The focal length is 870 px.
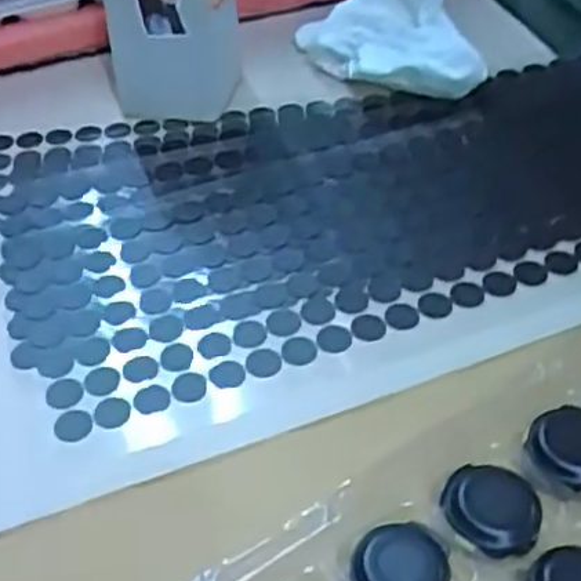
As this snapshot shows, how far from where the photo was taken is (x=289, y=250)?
1.241 ft

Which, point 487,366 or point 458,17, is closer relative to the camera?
point 487,366

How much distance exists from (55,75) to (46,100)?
0.03 meters

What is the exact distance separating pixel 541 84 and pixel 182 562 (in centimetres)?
32.2

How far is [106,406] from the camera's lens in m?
0.32

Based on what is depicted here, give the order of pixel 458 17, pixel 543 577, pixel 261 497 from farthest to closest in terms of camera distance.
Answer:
pixel 458 17
pixel 261 497
pixel 543 577

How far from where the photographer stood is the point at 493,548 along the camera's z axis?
265 mm

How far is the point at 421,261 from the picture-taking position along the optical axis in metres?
0.37

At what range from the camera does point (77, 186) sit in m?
0.42

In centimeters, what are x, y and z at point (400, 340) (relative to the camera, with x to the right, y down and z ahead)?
(4.4, 2.0, 34.4)

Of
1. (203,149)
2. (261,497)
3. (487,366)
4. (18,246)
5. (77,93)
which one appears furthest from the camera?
(77,93)

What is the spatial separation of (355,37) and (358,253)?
0.484ft

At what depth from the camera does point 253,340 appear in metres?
0.34

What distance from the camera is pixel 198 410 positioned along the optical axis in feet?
1.04

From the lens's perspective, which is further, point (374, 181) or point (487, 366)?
point (374, 181)

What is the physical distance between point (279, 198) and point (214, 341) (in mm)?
90

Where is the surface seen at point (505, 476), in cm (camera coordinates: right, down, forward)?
(7.0, 6.1, 28.5)

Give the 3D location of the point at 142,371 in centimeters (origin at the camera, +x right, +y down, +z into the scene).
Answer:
(-5.7, 3.1, 33.1)

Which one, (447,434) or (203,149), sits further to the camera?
(203,149)

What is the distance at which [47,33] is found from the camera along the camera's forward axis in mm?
483

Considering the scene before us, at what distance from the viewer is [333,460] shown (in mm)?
295

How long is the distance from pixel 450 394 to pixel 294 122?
19.1 centimetres

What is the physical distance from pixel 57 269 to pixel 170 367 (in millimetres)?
75
